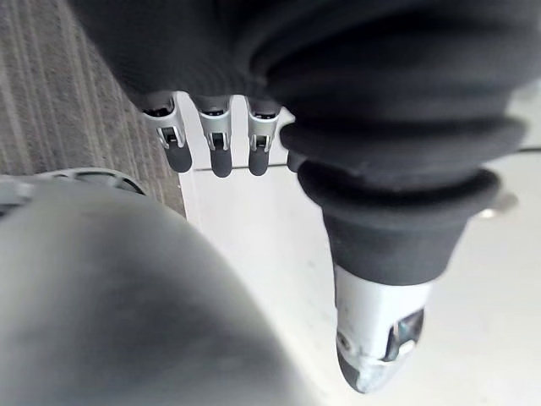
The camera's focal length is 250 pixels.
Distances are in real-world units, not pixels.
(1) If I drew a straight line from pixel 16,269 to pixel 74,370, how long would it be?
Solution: Measured point to point, pixel 16,269 and pixel 74,370 are 0.054 m apart.
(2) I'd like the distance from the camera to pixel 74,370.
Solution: The depth of pixel 74,370 is 0.072 m.
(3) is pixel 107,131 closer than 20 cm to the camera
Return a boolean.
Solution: False
